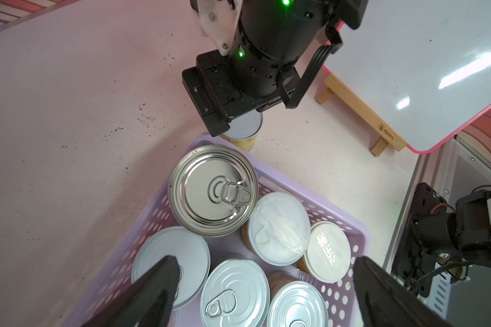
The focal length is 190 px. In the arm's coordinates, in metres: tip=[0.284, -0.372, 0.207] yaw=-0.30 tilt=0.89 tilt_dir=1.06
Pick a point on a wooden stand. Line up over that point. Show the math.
Wooden stand: at (336, 87)
Spot straight below the gripper: (236, 253)
Gap right in the image ~ 0.175 m
Gap up in the image ~ 0.268 m
Image right, in the arm's axes = (cos(yaw), sin(yaw)) = (cos(-0.30), sin(-0.30)) = (0.955, -0.296)
Image up, in the arm's axes = (-sin(yaw), cos(yaw)) = (0.296, 0.955)
Move = gap right * image right + gap up * image up = 0.175 * (0.955, -0.296) + 0.268 * (0.296, 0.955) = (0.246, 0.204) m
Target = tip + move = (0.284, -0.372) + (0.246, 0.204) = (0.530, -0.168) m
Distance to move = sqrt(0.246**2 + 0.204**2) = 0.320 m
Lined up before the move (within 0.02 m)? 0.320 >= 0.02, so no
